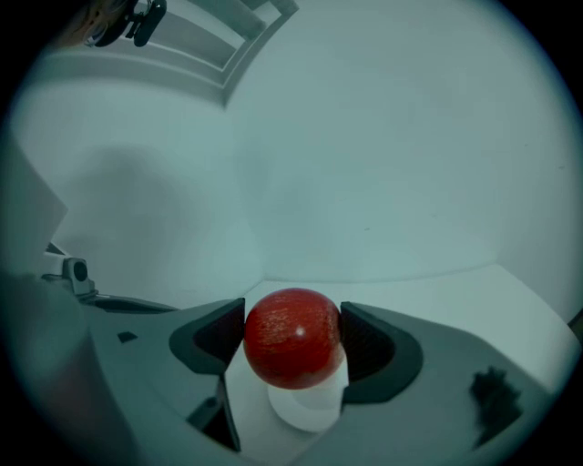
How far away does the surface at (226, 182) sit from the point where this was shot?
[A] 30.4 in
[B] 18.5 in

B

what is distance of the surface at (324, 354) to the camera
[A] 9.6 in
[B] 18.9 in
[C] 4.9 in
[D] 2.5 in

D

depth of the surface at (192, 132)
[A] 6.9 in
[B] 14.1 in

B

Which is closer: the surface at (385, 193), the surface at (271, 167)?
[A] the surface at (385, 193)
[B] the surface at (271, 167)

A

between the surface at (187, 151) and the surface at (251, 339) which is further from camera
[A] the surface at (251, 339)
[B] the surface at (187, 151)

B

